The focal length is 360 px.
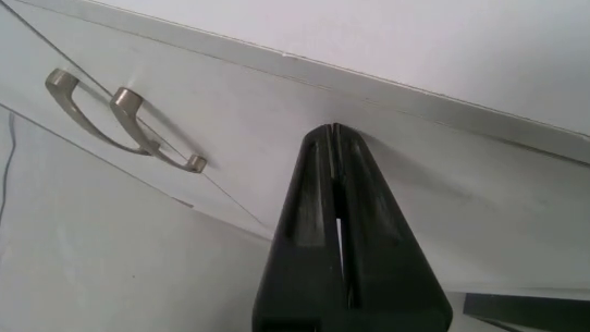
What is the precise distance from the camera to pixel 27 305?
3.385 feet

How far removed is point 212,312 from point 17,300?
0.583 metres

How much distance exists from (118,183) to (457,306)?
0.980m

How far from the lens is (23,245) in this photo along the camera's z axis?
1.075 m

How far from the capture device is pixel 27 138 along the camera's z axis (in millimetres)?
1158

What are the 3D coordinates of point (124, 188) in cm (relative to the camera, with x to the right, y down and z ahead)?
(-49.6, 6.5, 104.9)

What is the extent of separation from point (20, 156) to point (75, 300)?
1.655ft

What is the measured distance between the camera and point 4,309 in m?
1.040

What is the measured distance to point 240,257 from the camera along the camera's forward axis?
948mm

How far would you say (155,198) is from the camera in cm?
102.5

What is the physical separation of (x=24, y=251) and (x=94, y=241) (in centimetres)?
22.7

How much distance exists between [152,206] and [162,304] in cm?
26.6

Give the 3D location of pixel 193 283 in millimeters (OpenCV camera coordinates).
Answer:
(-271, 312, 961)

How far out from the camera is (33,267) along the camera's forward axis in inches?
41.54

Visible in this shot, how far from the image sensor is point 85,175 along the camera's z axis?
108.5cm

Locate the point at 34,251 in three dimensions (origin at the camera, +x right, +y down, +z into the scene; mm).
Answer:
(-764, 252, 1065)

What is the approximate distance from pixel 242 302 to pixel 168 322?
20.8 centimetres

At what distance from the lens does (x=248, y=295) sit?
92.8 centimetres
